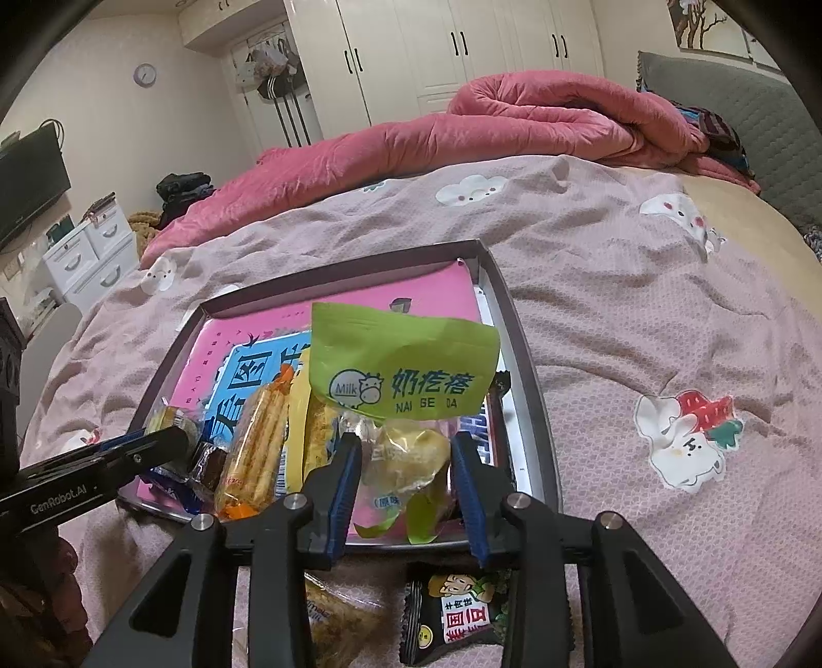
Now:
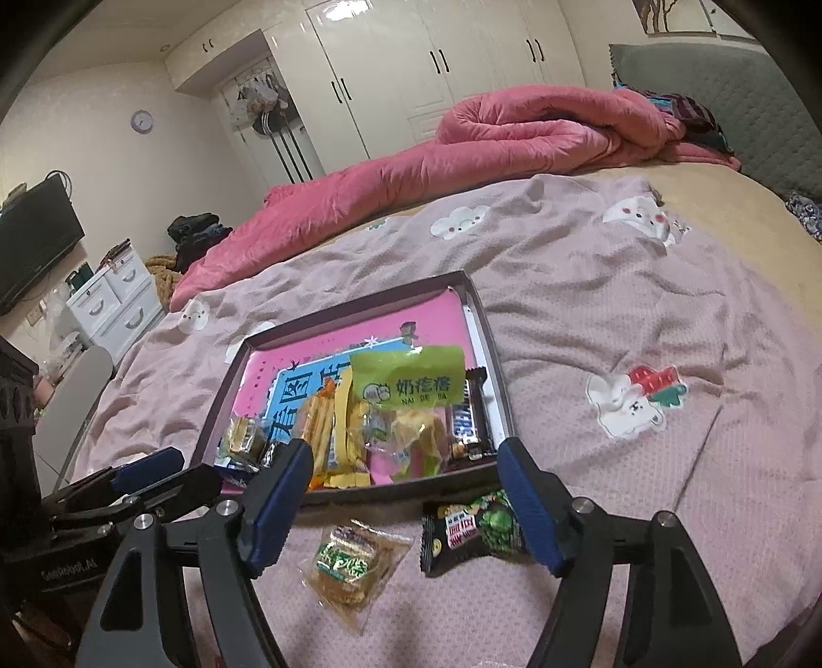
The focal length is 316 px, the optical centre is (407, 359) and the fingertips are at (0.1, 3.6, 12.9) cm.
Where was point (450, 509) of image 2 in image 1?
[450, 585]
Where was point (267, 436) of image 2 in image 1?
[203, 434]
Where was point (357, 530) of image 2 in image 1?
[310, 593]
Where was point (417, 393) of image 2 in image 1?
[419, 394]
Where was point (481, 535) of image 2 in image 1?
[494, 629]
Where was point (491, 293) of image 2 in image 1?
[511, 274]
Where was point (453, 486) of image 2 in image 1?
[459, 548]
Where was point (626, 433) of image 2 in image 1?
[687, 484]
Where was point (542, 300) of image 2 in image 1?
[580, 290]
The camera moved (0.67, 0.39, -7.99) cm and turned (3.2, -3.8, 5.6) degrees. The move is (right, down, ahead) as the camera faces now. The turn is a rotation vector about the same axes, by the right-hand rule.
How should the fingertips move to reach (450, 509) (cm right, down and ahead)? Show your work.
Match in image 1: (450, 585)
Lens distortion: too large to triangulate
Depth ≈ 17.8 cm
Right of the camera ≈ 2.7 cm
Down from the camera ≈ 9.2 cm
Offset = (right, down, depth) − fingertips = (2.7, 9.2, 17.8) − (0.1, 3.6, 12.9) = (2.6, 5.6, 4.9) cm
Between the fingers? no
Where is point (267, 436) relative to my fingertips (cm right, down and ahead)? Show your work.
Match in image 1: (203, 434)
Lens distortion: too large to triangulate
Depth ≈ 26.0 cm
Right of the camera ≈ -12.6 cm
Down from the camera ≈ 7.0 cm
Offset = (right, down, depth) − fingertips = (-12.6, 7.0, 26.0) − (0.1, 3.6, 12.9) = (-12.7, 3.4, 13.1) cm
Between the fingers? no
